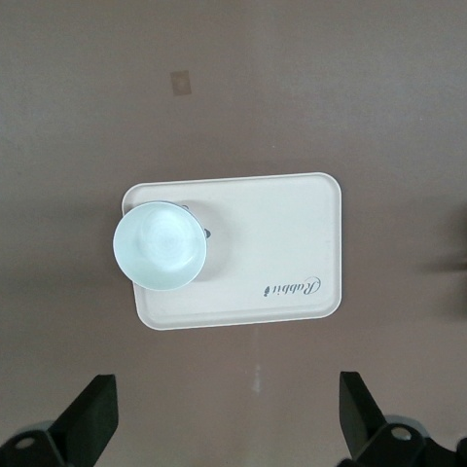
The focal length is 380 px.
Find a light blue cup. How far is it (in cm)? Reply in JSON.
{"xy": [159, 240], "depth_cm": 52.3}
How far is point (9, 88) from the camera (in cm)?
48.3
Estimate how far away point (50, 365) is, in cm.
57.8
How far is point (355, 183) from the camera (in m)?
0.54
